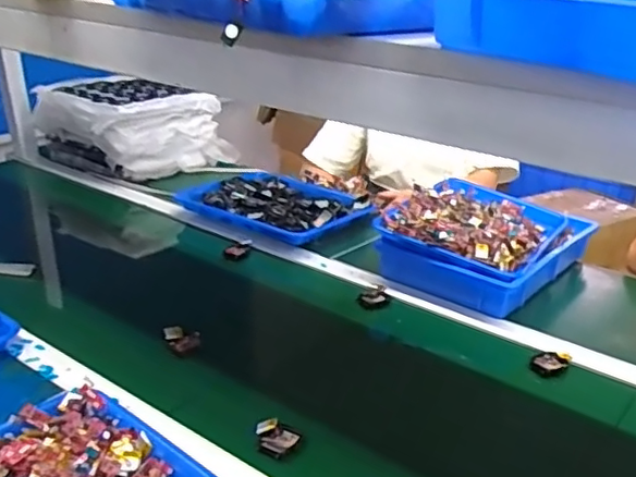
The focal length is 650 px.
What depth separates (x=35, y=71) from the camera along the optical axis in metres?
1.471

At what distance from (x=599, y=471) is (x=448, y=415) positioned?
1.461 feet

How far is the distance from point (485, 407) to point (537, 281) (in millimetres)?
260

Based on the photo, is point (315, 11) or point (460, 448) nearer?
point (315, 11)

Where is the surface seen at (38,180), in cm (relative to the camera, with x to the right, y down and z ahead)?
(-59.1, -11.9, 147.8)

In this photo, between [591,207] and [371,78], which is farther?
[591,207]

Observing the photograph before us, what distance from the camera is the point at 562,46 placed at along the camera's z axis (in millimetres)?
317

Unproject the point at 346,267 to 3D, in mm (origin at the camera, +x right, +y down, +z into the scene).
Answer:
(50, 49, 1037)

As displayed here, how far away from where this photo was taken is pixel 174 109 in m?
1.384

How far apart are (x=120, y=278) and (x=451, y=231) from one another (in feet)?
2.847

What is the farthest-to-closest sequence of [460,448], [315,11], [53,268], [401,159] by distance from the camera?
[53,268] → [401,159] → [460,448] → [315,11]

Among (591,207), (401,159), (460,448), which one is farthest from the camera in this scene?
(591,207)

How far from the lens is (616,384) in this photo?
758mm

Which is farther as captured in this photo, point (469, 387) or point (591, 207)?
point (591, 207)

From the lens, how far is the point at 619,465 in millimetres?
1034

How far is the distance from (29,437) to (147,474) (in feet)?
0.429

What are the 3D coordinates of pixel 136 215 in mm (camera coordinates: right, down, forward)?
(-367, -43, 1398)

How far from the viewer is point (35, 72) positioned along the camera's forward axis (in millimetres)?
1474

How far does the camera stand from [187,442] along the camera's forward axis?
0.803 metres

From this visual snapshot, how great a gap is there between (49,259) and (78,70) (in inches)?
17.57

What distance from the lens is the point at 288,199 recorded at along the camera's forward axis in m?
1.223

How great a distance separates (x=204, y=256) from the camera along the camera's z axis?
1.120 m

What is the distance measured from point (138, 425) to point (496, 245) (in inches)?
21.10
